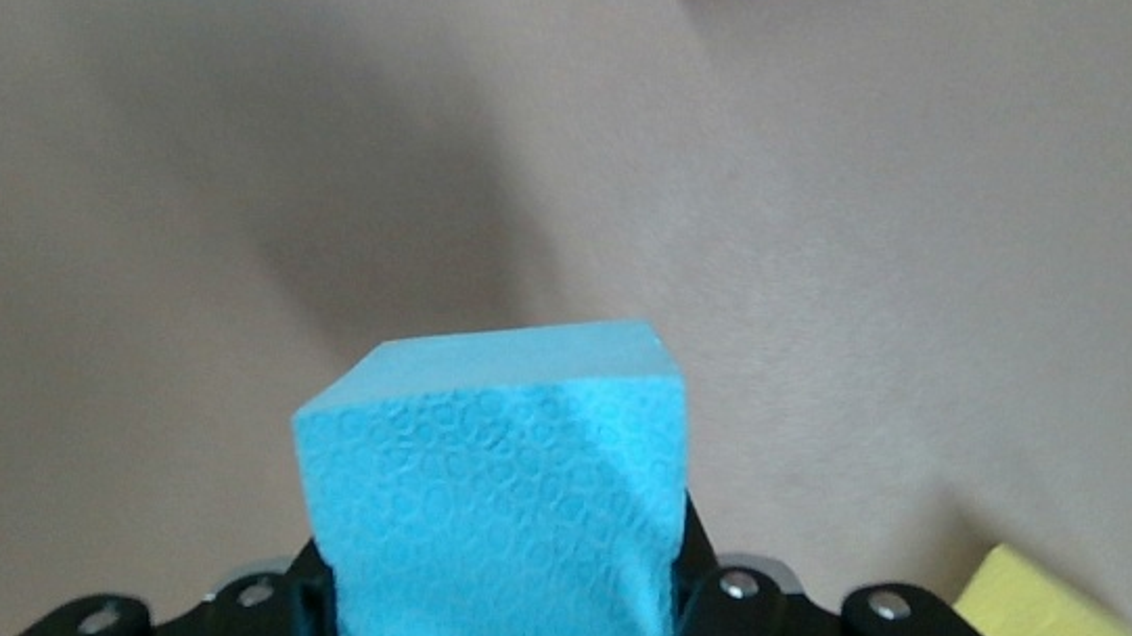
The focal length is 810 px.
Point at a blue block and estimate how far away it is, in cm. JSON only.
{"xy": [494, 478], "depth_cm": 11.5}
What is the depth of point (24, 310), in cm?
26.3
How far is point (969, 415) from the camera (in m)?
0.272
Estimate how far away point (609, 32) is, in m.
0.264
